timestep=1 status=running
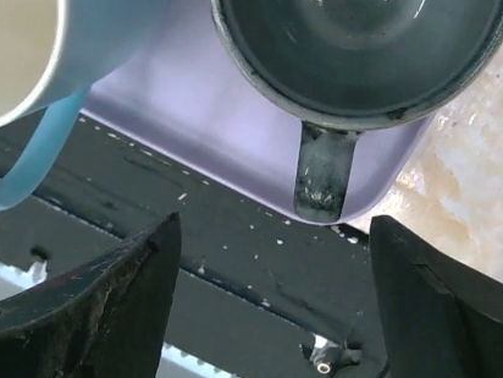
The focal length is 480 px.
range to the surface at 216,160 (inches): 9
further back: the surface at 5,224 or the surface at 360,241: surface at 5,224
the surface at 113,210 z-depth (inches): 10
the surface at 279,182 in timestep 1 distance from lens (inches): 9
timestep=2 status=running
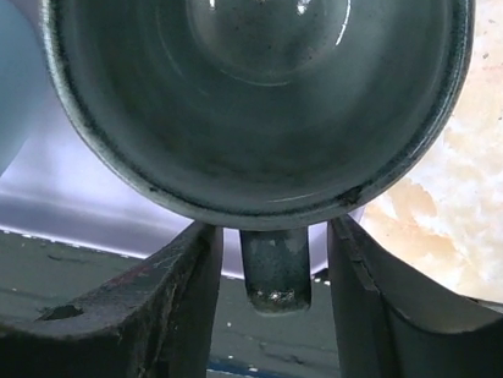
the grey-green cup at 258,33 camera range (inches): 5
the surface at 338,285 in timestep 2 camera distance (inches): 5
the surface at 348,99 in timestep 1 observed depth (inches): 5
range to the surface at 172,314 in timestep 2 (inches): 3
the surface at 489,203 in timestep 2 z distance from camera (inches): 8
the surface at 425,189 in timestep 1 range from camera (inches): 9
